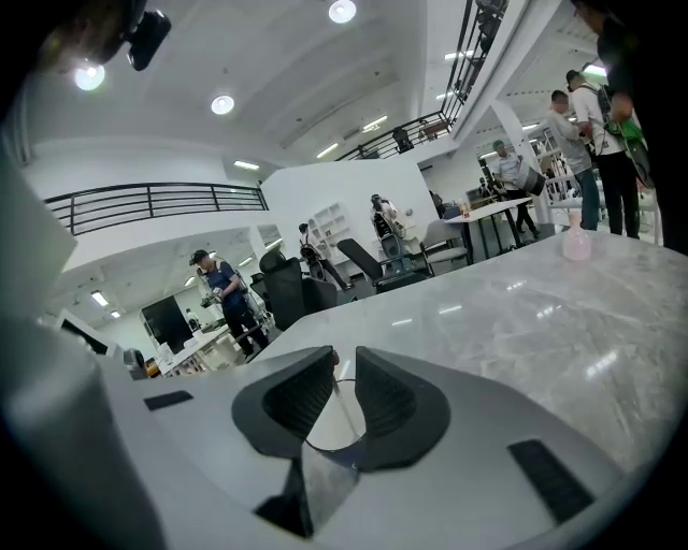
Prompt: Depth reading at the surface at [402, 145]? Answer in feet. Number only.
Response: 12.0

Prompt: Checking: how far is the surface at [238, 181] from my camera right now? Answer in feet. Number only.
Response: 13.7

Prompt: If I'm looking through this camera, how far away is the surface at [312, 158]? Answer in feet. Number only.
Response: 20.5

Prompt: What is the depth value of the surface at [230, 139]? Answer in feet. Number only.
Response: 11.1

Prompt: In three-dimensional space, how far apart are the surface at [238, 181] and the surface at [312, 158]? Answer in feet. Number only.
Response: 11.7

